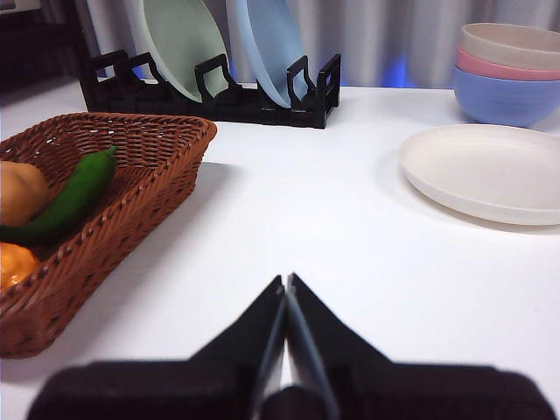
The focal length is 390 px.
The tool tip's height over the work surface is eleven centimetres.
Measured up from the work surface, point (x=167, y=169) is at six centimetres.
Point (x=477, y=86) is six centimetres above the work surface.
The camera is twenty centimetres above the work surface.
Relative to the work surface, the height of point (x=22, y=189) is six centimetres.
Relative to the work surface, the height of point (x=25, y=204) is five centimetres.
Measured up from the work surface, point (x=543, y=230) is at zero centimetres.
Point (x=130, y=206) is six centimetres above the work surface.
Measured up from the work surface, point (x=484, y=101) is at four centimetres.
